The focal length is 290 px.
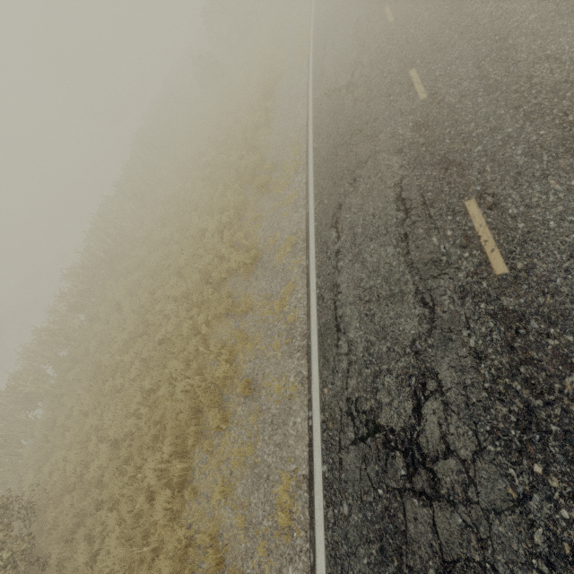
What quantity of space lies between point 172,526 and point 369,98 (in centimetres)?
1313

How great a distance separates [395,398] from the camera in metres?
4.82

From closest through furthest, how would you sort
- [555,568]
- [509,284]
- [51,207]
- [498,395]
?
[555,568]
[498,395]
[509,284]
[51,207]

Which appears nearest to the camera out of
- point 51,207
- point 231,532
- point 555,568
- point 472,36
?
point 555,568

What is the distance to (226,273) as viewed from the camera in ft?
31.6

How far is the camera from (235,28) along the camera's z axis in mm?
23703

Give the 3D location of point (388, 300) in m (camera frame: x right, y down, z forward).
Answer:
(2.03, 0.26, 5.71)

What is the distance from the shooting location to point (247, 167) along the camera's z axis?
39.2ft

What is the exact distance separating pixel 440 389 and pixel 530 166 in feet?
14.7

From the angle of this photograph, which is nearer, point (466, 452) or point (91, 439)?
point (466, 452)

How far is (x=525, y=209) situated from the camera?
16.5ft

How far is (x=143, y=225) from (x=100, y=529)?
1453 centimetres

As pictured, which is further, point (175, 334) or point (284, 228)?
point (175, 334)

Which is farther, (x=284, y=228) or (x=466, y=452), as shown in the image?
(x=284, y=228)

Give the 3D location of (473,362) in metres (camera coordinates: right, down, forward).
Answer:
(2.86, 1.16, 4.41)

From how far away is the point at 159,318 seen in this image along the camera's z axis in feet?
36.8

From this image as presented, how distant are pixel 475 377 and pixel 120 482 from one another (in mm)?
8983

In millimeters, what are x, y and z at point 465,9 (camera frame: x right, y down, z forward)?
(5428, -8463, 8750)

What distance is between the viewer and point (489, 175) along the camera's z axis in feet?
18.7

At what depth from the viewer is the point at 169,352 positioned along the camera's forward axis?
32.0 ft

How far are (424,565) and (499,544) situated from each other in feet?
3.15

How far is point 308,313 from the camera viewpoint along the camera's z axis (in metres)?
6.87
